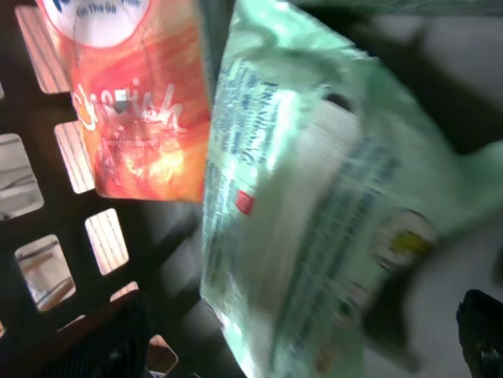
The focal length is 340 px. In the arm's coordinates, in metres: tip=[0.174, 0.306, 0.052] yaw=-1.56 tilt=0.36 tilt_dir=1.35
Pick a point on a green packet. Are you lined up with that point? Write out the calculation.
Green packet: pixel (342, 185)
Where the gripper would land: (297, 310)
Offset right in the picture ≈ 0.011 m
Offset up in the picture ≈ 0.041 m
Picture right, in the arm's axes = (cos(yaw), sin(yaw)) = (cos(-1.56), sin(-1.56)) = (0.011, -1.000)
Picture up, in the arm's axes = (-sin(yaw), cos(yaw)) = (1.000, 0.011)
Move = offset right * picture right + offset up * picture up = 0.011 * (0.011, -1.000) + 0.041 * (1.000, 0.011) = (0.041, -0.011) m
New position = tip + move = (0.174, 0.306) + (0.041, -0.011) = (0.215, 0.295) m
Distance to move = sqrt(0.041^2 + (-0.011)^2) = 0.042 m
Lined up (within 0.02 m)? 0.042 >= 0.02, so no
